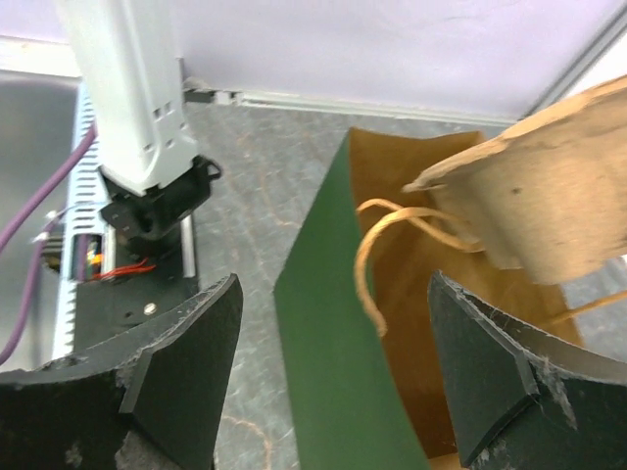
- pixel 374,60 depth value: 71.3 centimeters
- distance camera to pixel 204,86: 66.3 centimeters
- estimated depth of pixel 422,313: 37.0 centimeters
- farther target (pixel 364,139, pixel 280,397): pixel 280,397
- depth to pixel 523,298: 26.9 centimeters
- pixel 243,152 distance to camera: 59.3 centimeters
